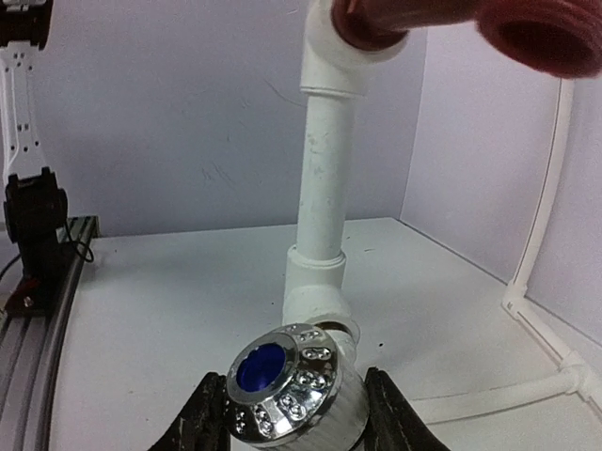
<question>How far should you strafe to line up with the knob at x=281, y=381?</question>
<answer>0.5 cm left</answer>
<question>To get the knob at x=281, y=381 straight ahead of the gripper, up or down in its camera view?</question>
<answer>up</answer>
